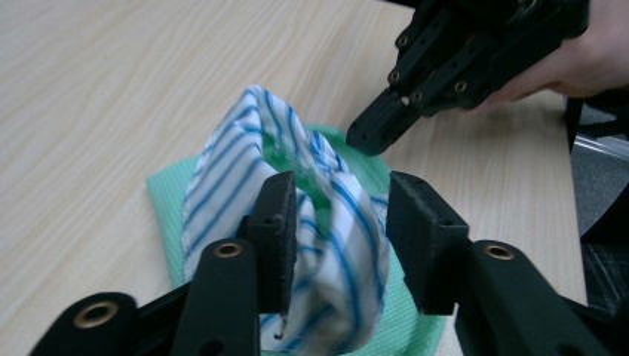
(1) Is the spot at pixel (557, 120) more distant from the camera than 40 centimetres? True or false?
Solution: False
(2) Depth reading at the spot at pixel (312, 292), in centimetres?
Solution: That's 9.4 centimetres.
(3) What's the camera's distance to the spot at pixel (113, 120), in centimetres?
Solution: 23.8 centimetres, roughly.
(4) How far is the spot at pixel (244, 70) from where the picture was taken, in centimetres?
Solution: It's about 28.1 centimetres away.
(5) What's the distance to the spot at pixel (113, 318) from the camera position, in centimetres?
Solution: About 5.3 centimetres.
